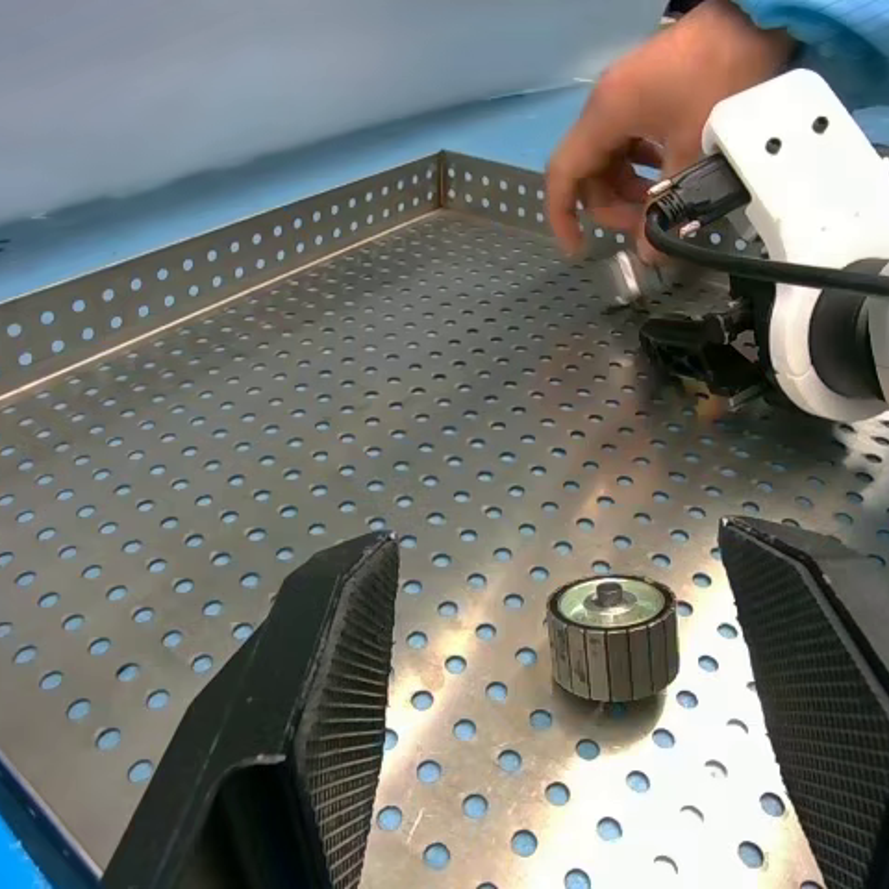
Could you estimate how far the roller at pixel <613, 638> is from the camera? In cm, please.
19.3 cm
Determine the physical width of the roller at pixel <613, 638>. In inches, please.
1.4 in
